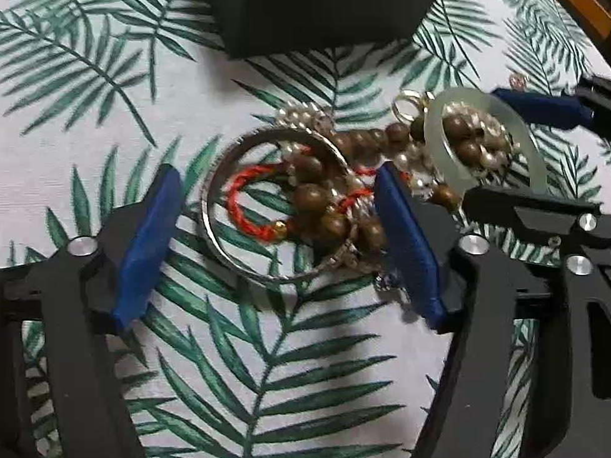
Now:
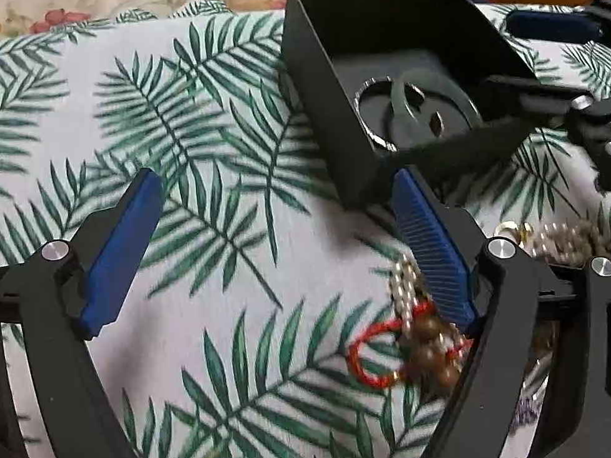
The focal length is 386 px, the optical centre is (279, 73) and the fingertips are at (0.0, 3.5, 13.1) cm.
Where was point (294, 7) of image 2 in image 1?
out of view
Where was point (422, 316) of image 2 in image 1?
[306, 155]
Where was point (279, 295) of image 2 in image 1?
[154, 133]
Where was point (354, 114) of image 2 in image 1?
out of view
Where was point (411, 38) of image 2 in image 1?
out of view
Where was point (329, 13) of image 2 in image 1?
out of view
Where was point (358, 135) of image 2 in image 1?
out of view
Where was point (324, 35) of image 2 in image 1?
out of view
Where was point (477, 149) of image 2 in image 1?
[371, 16]
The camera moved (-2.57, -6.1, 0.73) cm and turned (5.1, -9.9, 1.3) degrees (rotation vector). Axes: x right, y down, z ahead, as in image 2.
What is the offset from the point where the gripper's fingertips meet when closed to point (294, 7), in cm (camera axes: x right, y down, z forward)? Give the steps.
Same point in image 1: out of view, so can't triangulate
Depth ≈ 22.7 cm
Right of the camera = (x − centre x) × depth ÷ focal length = (294 − 279) × 22.7 ÷ 386 = 0.9 cm
Down from the camera = (y − centre y) × depth ÷ focal length = (7 − 73) × 22.7 ÷ 386 = -3.9 cm
From the fingertips = (right, down, depth) − fingertips = (0.9, -3.9, 22.7) − (0.0, 3.5, 13.1) = (0.9, -7.4, 9.6) cm
Would the fingertips close on that exact spot? no
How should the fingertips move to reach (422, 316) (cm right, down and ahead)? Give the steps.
Same point in image 1: (306, 155)
Lens distortion: too large to triangulate
Depth ≈ 13.9 cm
Right of the camera ≈ 6.4 cm
Down from the camera ≈ 10.9 cm
From the fingertips = (right, down, depth) − fingertips = (6.4, 10.9, 13.9) − (0.0, 3.5, 13.1) = (6.4, 7.4, 0.8) cm
Would the fingertips close on that exact spot? no
